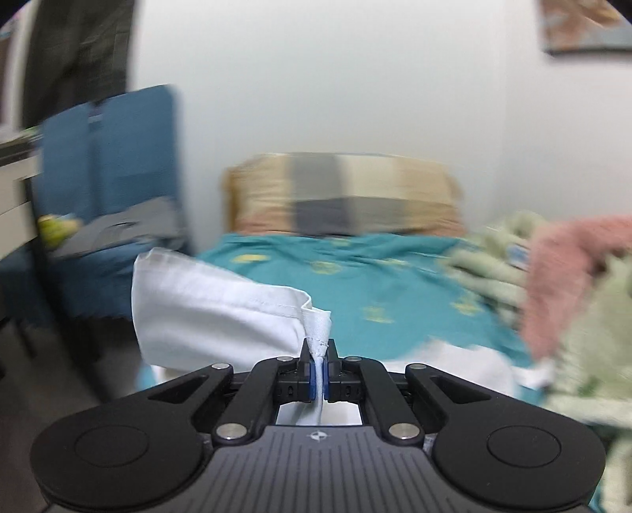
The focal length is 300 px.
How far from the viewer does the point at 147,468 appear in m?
0.042

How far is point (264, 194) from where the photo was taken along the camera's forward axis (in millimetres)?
791

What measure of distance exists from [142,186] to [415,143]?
1050mm

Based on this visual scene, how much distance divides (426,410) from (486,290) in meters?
0.543

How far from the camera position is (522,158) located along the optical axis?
0.968 m

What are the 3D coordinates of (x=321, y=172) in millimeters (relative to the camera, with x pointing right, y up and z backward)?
(12, 293, -803)

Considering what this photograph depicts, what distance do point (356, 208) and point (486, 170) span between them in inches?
27.42

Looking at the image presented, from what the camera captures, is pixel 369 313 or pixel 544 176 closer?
pixel 369 313

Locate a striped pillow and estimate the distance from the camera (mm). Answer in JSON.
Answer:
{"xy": [339, 197], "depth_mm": 775}

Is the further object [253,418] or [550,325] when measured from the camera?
[550,325]

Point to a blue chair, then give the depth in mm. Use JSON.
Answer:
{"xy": [115, 174], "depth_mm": 919}

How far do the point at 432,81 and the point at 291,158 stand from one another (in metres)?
0.635

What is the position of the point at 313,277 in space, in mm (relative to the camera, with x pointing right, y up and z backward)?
(-8, -1, -546)

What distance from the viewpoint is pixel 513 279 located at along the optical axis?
497mm

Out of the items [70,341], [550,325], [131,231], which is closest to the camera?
[550,325]

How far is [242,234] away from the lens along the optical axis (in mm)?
714

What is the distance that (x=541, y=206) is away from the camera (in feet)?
2.934

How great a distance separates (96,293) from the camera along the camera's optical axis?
706mm

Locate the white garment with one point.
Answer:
(221,312)

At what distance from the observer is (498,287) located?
52.1 cm
